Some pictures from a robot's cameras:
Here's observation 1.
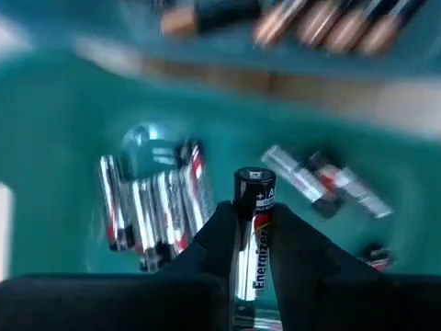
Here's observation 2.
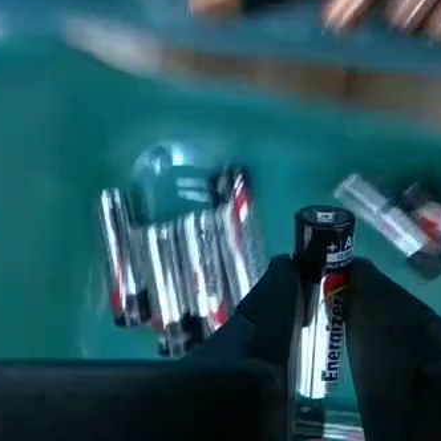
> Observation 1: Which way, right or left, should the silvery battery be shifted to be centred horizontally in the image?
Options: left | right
right
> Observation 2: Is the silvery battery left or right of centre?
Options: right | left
left
